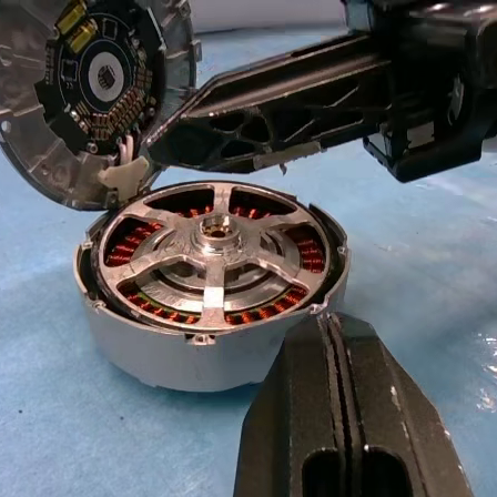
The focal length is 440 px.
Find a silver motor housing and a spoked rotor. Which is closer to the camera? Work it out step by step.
Silver motor housing: pixel (191, 350), depth: about 13.1 cm
Spoked rotor: pixel (213, 250), depth: about 15.1 cm
Depths: 13.1 < 15.1
Closer to the camera: silver motor housing
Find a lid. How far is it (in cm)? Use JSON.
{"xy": [80, 93], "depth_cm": 13.8}
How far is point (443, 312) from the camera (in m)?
0.203
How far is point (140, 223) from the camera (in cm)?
16.5
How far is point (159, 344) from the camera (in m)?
0.131
